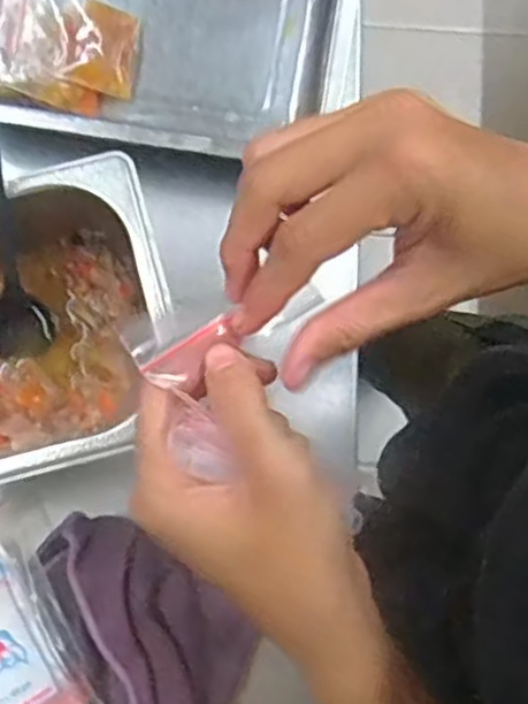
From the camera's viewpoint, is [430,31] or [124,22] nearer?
[124,22]

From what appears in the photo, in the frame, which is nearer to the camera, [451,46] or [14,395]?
[14,395]

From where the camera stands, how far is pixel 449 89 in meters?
1.50

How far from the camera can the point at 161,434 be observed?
28.0 centimetres

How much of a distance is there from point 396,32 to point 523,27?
0.24 meters

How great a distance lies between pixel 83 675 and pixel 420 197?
13.86 inches

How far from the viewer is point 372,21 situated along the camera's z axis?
4.699ft

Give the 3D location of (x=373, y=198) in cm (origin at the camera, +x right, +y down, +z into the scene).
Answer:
(3.3, -4.7, 25.0)

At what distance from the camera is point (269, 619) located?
0.27 m

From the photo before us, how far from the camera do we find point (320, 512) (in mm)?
268

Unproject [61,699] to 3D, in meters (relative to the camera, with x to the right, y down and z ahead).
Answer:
(-0.115, 0.198, 0.458)

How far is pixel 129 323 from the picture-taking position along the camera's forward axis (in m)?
0.48

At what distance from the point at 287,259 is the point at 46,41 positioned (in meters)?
0.34

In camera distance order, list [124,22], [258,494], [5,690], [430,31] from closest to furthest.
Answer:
[258,494] < [5,690] < [124,22] < [430,31]

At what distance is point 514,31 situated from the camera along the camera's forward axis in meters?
1.48

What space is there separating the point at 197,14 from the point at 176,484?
40.0 centimetres

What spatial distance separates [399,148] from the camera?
0.811 feet

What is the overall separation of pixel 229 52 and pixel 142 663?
0.40m

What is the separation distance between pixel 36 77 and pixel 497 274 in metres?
0.37

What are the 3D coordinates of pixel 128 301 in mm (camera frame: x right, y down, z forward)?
(-82, -30, 485)

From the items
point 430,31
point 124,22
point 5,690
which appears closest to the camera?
point 5,690

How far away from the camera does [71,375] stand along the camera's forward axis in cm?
48.5

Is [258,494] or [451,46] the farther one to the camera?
[451,46]
